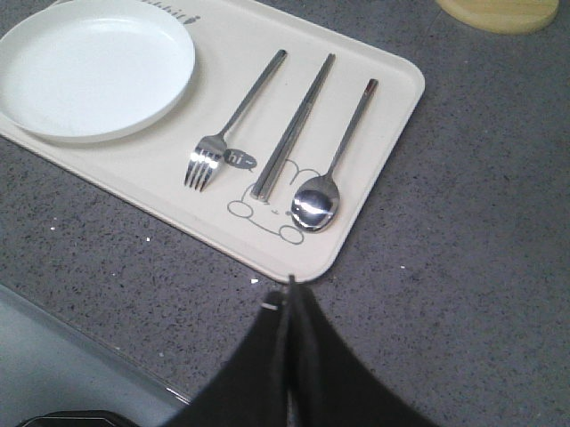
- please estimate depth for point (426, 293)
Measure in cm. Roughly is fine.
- 32 cm
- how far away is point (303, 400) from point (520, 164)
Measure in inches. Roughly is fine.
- 15 in
